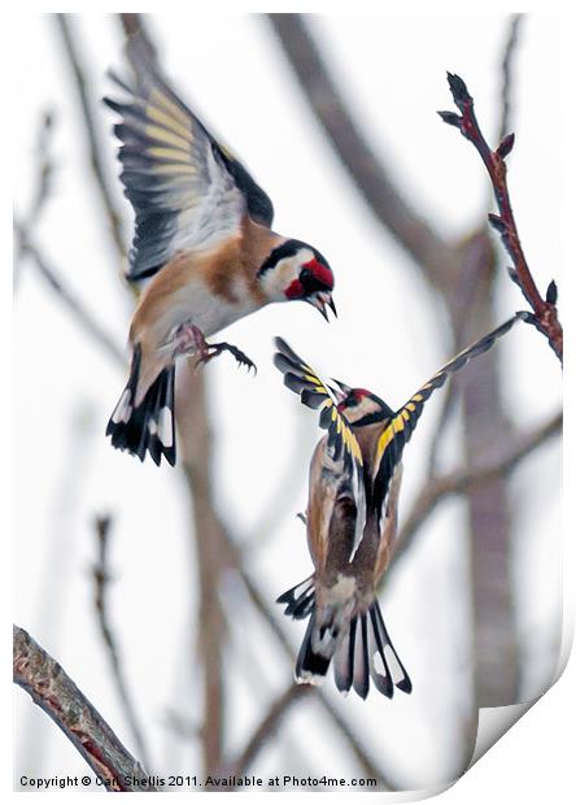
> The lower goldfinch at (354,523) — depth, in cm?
About 78.2 centimetres from the camera.
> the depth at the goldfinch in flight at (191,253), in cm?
77.6 centimetres from the camera.
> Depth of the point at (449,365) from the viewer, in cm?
Around 78.5 centimetres.
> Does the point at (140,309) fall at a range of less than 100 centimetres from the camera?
yep
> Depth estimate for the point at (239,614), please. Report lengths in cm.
Its depth is about 78.1 centimetres.
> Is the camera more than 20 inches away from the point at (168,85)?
yep
